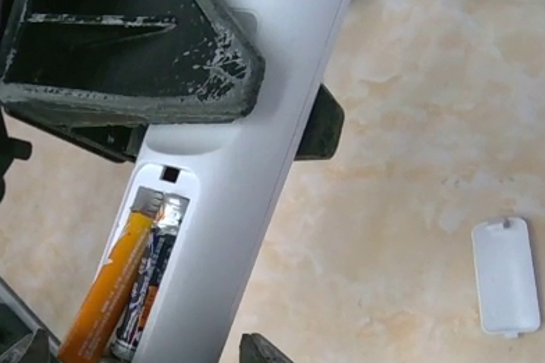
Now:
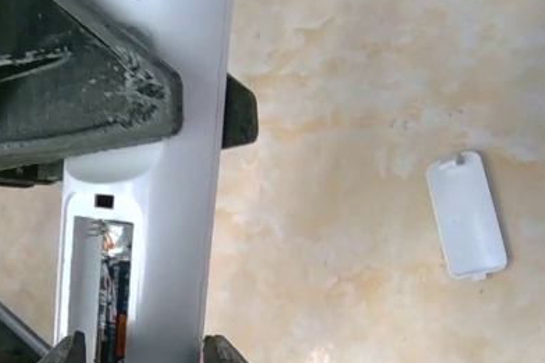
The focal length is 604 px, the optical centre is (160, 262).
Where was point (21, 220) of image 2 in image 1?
[54, 220]
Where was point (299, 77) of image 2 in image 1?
[358, 124]
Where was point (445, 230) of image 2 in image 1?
[483, 286]
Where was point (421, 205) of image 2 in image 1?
[463, 260]
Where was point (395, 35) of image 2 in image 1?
[458, 100]
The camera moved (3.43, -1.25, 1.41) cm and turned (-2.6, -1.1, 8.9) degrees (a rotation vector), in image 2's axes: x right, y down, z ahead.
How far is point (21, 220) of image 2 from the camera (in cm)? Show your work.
Match in image 1: (54, 220)
Lens distortion: small
With the camera's turn undone = (54, 220) rotated by (2.6, 1.1, -8.9) degrees = (58, 209)
Shift in x = 58 - 21 = 37 px
Pixels from centre = 58 - 160 = -102 px
Depth = (focal length · move right - pixels from centre · move ahead) / shift = (604 · 3.43 - (-102) · 1.41) / 37 = (2071.72 - (-143.82)) / 37 = 2215.54 / 37 = 59.9 cm
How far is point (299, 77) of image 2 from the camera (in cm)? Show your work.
Match in image 1: (358, 124)
Lens distortion: small
With the camera's turn undone = (358, 124) rotated by (2.6, 1.1, -8.9) degrees = (347, 63)
Shift in x = 347 - 299 = 48 px
Pixels from centre = 347 - 160 = 187 px
Depth = (focal length · move right - pixels from centre · move ahead) / shift = (604 · 3.43 - 187 · 1.41) / 48 = (2071.72 - 263.67) / 48 = 1808.05 / 48 = 37.7 cm
